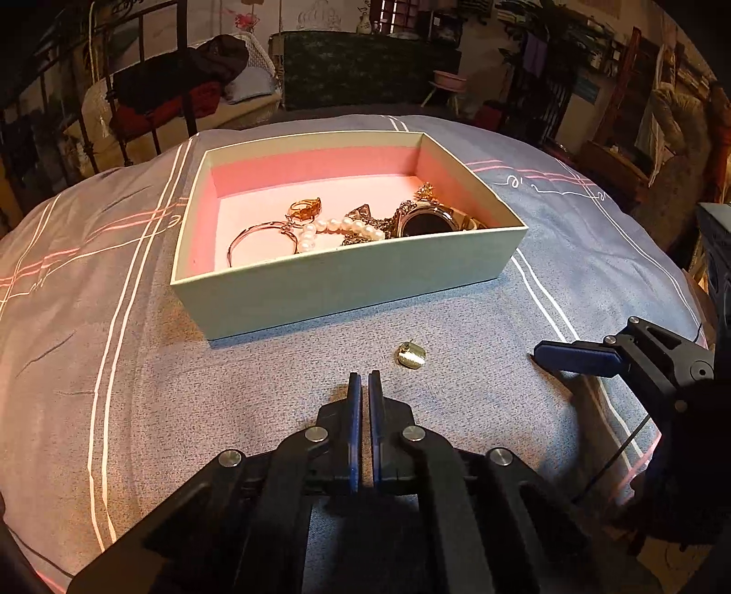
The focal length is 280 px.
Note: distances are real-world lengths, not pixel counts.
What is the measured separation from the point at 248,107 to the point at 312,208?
4.283ft

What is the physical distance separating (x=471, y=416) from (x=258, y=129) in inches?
17.46

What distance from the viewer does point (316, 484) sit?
0.220 ft

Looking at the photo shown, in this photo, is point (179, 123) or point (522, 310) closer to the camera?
point (522, 310)

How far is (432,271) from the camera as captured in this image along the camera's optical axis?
0.156m

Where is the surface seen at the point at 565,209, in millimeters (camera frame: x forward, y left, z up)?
(290, -270, 134)

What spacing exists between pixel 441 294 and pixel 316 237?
0.318ft

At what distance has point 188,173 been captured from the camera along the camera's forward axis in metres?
0.258

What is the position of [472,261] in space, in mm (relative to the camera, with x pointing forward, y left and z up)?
(162, -66, 29)

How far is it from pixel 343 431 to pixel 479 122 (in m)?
2.287

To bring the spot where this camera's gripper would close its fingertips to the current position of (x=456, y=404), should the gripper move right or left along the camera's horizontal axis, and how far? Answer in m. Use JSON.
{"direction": "right", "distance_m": 0.046}

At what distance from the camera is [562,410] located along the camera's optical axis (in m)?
0.130

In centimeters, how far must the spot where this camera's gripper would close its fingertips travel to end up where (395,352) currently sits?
2.6

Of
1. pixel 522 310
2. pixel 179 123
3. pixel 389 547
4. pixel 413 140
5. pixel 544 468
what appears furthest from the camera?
pixel 179 123

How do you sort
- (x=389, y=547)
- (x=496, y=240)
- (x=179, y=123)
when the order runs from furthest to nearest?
(x=179, y=123) → (x=496, y=240) → (x=389, y=547)

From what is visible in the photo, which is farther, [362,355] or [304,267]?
[362,355]

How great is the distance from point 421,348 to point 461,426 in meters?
0.046

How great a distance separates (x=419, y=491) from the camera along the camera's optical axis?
64mm

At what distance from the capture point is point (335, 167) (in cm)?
23.6

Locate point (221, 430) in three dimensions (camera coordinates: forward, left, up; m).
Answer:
(0.112, 0.068, -0.058)

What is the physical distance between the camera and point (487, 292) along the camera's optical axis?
18.3 cm

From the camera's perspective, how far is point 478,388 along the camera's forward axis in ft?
0.452

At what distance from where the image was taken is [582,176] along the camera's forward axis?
369 mm

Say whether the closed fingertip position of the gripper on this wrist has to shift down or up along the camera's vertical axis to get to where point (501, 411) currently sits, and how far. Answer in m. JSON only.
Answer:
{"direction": "down", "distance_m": 0.020}

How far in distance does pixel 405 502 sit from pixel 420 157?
0.917ft

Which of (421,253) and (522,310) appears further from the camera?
(522,310)

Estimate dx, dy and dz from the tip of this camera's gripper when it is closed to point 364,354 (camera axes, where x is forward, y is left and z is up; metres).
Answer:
(0.014, 0.000, 0.011)
